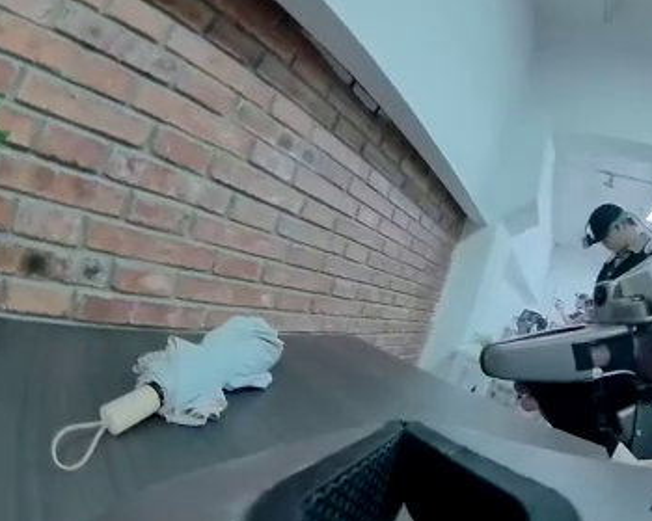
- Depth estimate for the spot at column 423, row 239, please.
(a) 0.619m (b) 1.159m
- (b) 1.159m
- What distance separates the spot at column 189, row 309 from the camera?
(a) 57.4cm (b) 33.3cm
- (a) 57.4cm
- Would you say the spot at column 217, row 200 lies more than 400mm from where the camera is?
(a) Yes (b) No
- (a) Yes
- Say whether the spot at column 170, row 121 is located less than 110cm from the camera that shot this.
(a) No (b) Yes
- (b) Yes
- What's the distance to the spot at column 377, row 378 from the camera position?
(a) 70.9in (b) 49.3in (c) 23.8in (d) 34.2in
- (c) 23.8in
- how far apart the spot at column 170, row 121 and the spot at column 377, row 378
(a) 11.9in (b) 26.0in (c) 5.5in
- (b) 26.0in
